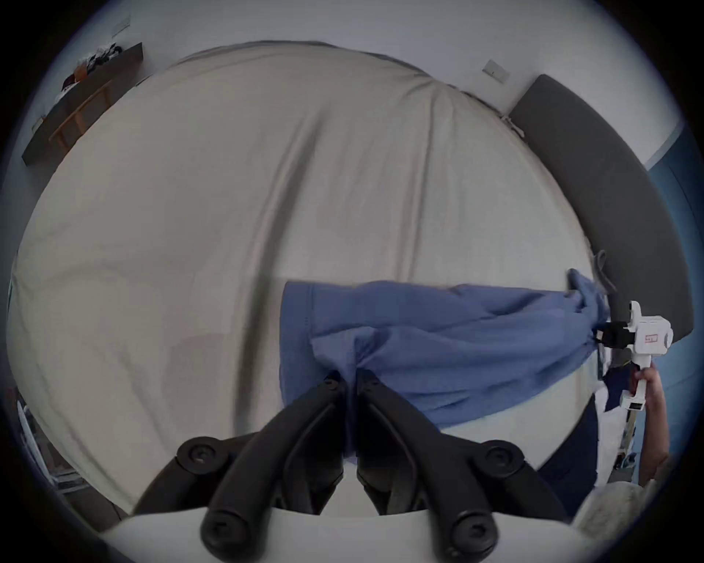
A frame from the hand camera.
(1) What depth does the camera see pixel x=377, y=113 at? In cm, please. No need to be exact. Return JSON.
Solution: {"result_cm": 27}
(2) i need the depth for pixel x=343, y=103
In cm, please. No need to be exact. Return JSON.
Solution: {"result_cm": 26}
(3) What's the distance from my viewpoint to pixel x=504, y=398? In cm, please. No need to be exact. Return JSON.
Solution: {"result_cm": 17}
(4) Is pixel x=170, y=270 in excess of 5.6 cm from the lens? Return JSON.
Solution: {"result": true}
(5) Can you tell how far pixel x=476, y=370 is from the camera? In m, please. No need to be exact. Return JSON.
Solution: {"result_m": 0.16}
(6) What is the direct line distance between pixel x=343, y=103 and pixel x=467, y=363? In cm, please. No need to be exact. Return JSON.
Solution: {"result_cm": 40}
